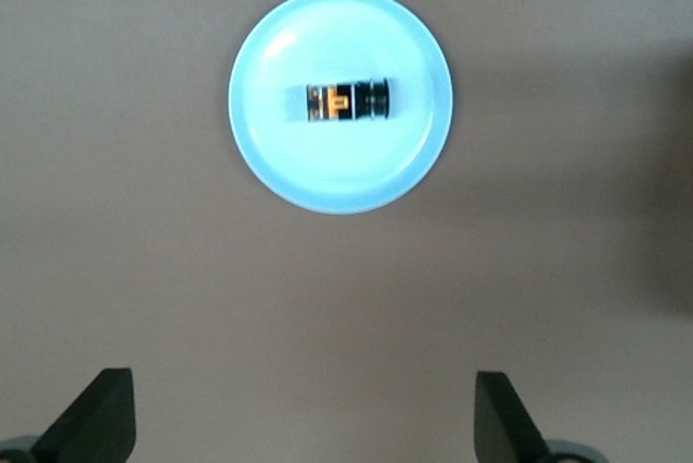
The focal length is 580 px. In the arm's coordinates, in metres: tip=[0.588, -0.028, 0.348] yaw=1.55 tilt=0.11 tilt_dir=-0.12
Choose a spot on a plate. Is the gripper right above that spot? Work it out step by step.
Plate: pixel (337, 176)
Where the gripper would land: (334, 178)
Offset right in the picture ≈ 0.003 m
Offset up in the picture ≈ 0.002 m
Picture right, in the arm's axes = (cos(yaw), sin(yaw)) = (cos(1.55), sin(1.55)) = (0.021, 1.000)
Picture up, in the arm's axes = (-sin(yaw), cos(yaw)) = (-1.000, 0.021)
Move = offset right × picture right + offset up × picture up = 0.003 × (0.021, 1.000) + 0.002 × (-1.000, 0.021) = (-0.002, 0.003) m
Target = tip + move = (0.588, -0.028) + (-0.002, 0.003) = (0.586, -0.025) m
Distance to move = √((-0.002)² + 0.003²) = 0.004 m
Lined up (within 0.02 m)? 0.004 < 0.02, so yes
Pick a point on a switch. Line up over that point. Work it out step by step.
Switch: pixel (346, 101)
Where the gripper would land: (334, 178)
Offset right in the picture ≈ 0.012 m
Offset up in the picture ≈ 0.068 m
Picture right, in the arm's axes = (cos(yaw), sin(yaw)) = (cos(1.55), sin(1.55)) = (0.021, 1.000)
Picture up, in the arm's axes = (-sin(yaw), cos(yaw)) = (-1.000, 0.021)
Move = offset right × picture right + offset up × picture up = 0.012 × (0.021, 1.000) + 0.068 × (-1.000, 0.021) = (-0.068, 0.013) m
Target = tip + move = (0.588, -0.028) + (-0.068, 0.013) = (0.520, -0.015) m
Distance to move = √((-0.068)² + 0.013²) = 0.069 m
Lined up to begin with (within 0.02 m)? 0.069 ≥ 0.02, so no
